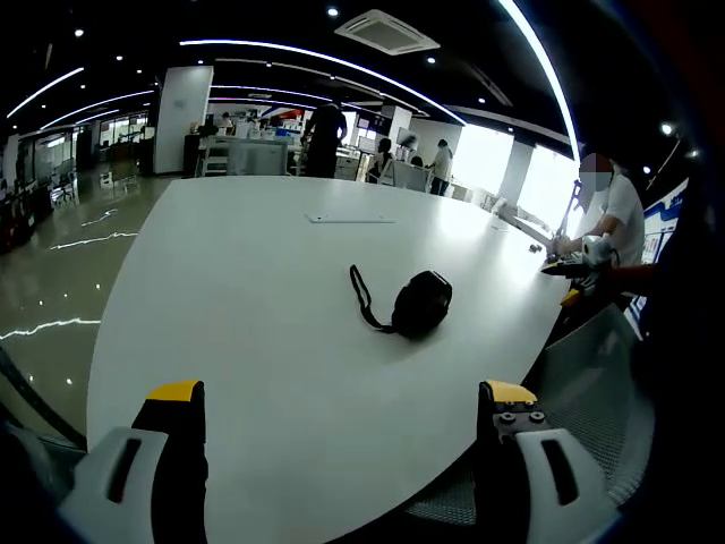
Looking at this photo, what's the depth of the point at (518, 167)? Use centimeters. 419.2
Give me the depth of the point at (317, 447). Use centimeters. 17.6
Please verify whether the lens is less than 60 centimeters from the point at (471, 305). yes
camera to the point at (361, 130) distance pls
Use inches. 134.1
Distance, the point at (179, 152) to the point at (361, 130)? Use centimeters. 367.3
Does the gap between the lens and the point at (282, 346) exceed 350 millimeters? no
